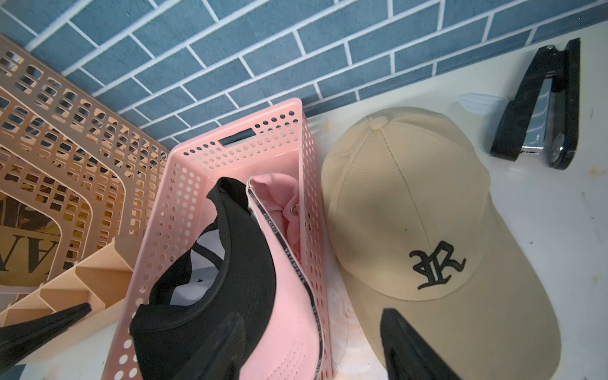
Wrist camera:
Operator: If I drag the beige cap @ (411,214) straight away from the black stapler @ (539,108), which way does it move in the image, right or left?
Robot: Left
Operator: If the camera turned away from the black stapler @ (539,108) by mistake, from which edge of the view would the black stapler @ (539,108) leave, left or right?
Robot: Right
